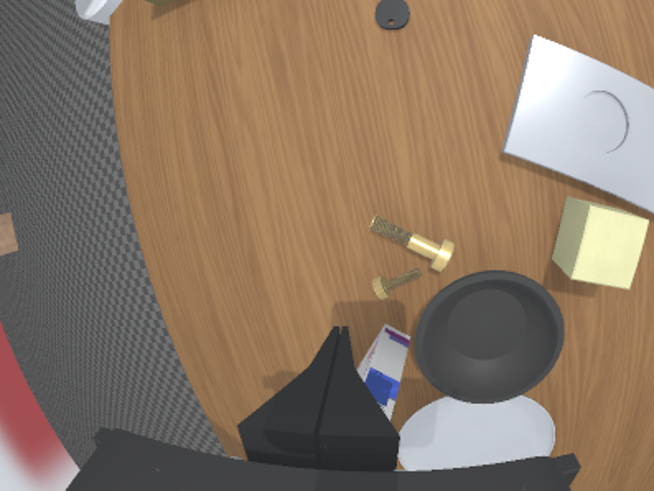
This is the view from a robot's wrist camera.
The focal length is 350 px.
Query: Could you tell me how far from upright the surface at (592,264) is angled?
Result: Approximately 90°
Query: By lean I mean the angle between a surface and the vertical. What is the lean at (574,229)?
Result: Approximately 0°
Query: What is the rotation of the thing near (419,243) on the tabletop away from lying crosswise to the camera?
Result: Approximately 22°
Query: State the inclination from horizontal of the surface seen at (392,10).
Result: Approximately 1°
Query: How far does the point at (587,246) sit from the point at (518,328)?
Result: Approximately 8 centimeters
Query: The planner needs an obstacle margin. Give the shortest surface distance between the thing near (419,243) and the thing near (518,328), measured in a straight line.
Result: Approximately 1 centimeter
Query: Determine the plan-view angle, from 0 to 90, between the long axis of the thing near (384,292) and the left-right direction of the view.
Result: Approximately 30°
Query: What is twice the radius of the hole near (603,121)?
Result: Approximately 4 centimeters
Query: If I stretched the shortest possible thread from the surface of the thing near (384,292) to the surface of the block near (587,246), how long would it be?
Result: Approximately 8 centimeters
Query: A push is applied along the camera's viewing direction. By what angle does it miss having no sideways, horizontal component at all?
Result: Approximately 25°
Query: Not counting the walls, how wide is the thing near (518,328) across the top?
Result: Approximately 8 centimeters
